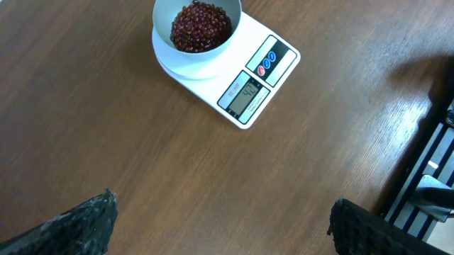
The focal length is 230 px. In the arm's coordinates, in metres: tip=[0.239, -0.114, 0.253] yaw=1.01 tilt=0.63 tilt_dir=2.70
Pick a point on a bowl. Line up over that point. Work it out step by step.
Bowl: pixel (169, 13)
Where the gripper would land: (240, 178)
Gap right in the picture ≈ -0.104 m
Gap up in the picture ≈ 0.241 m
Picture right, in the arm's axes = (cos(yaw), sin(yaw)) = (cos(1.01), sin(1.01)) = (0.532, 0.847)
Picture up, in the arm's axes = (-sin(yaw), cos(yaw)) = (-0.847, 0.532)
Move = gap right × picture right + gap up × picture up = -0.104 × (0.532, 0.847) + 0.241 × (-0.847, 0.532) = (-0.259, 0.040) m
Goal = tip + move = (0.239, -0.114) + (-0.259, 0.040) = (-0.020, -0.074) m
Distance to move = √((-0.259)² + 0.040²) = 0.262 m
Already lined up (within 0.02 m)? 0.262 ≥ 0.02, so no
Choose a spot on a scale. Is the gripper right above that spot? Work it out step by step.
Scale: pixel (235, 81)
Where the gripper would land: (240, 178)
Gap right in the picture ≈ -0.007 m
Gap up in the picture ≈ 0.148 m
Picture right, in the arm's axes = (cos(yaw), sin(yaw)) = (cos(1.01), sin(1.01)) = (0.532, 0.847)
Picture up, in the arm's axes = (-sin(yaw), cos(yaw)) = (-0.847, 0.532)
Move = gap right × picture right + gap up × picture up = -0.007 × (0.532, 0.847) + 0.148 × (-0.847, 0.532) = (-0.129, 0.073) m
Goal = tip + move = (0.239, -0.114) + (-0.129, 0.073) = (0.110, -0.041) m
Distance to move = √((-0.129)² + 0.073²) = 0.148 m
Lined up (within 0.02 m)? 0.148 ≥ 0.02, so no
